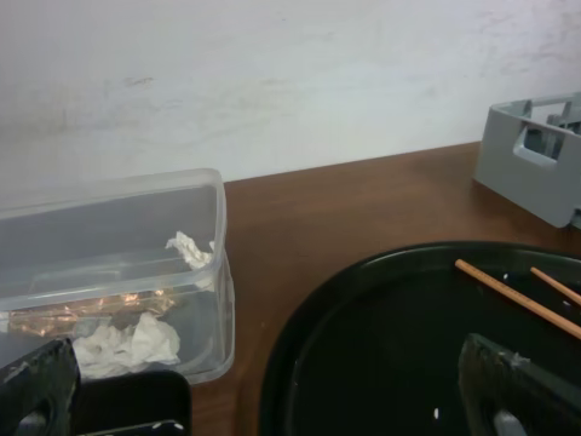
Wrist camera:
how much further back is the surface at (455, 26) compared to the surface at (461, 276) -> Roughly 22.9 centimeters
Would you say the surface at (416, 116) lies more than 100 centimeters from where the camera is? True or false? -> False
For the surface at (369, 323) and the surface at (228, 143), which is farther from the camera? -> The surface at (228, 143)
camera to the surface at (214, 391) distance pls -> Roughly 29.0 centimeters
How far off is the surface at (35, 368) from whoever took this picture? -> Roughly 7.6 centimeters
